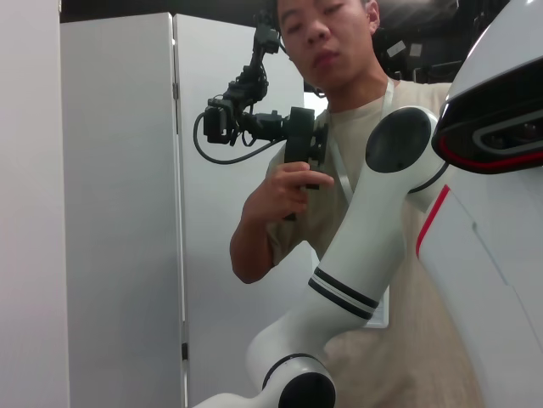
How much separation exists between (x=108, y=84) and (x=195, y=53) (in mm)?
238

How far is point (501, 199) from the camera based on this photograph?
32.9 cm

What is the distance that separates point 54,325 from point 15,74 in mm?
362

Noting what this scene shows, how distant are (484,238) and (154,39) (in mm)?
1164

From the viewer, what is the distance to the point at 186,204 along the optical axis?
1.300m

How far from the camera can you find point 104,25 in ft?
4.434

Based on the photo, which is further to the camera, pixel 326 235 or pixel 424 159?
pixel 326 235

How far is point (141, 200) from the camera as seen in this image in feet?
4.278

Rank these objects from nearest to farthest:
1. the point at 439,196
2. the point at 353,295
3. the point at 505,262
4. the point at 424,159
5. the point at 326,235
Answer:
1. the point at 505,262
2. the point at 439,196
3. the point at 424,159
4. the point at 353,295
5. the point at 326,235

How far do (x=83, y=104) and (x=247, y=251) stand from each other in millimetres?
720

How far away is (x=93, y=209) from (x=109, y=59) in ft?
1.272

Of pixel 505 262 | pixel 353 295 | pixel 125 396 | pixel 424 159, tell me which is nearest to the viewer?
pixel 505 262

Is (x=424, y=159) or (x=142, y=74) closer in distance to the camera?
(x=424, y=159)

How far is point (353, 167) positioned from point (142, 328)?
0.720 meters

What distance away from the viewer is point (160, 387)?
1277 mm

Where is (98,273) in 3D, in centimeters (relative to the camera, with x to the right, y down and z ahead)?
(-42.0, 16.8, 130.5)

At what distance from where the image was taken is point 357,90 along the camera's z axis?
0.869 metres

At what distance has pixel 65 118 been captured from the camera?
1.345 m

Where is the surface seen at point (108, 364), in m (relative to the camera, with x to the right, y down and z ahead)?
(-0.391, 0.391, 1.291)

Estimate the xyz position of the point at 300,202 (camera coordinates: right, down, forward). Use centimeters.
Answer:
(5.2, -0.5, 76.9)

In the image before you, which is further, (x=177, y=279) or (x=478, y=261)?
(x=177, y=279)

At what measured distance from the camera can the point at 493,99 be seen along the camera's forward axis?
271 millimetres

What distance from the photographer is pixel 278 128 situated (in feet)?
2.858
